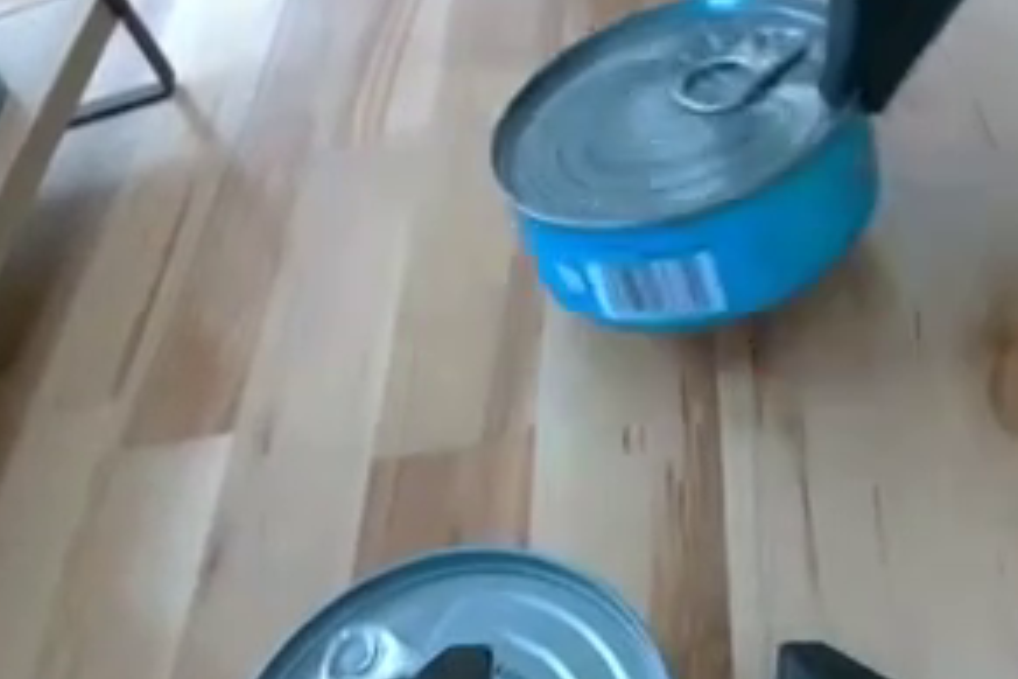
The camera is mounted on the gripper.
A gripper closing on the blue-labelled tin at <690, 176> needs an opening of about 7 centimetres.
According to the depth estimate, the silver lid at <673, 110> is 25 centimetres from the camera.
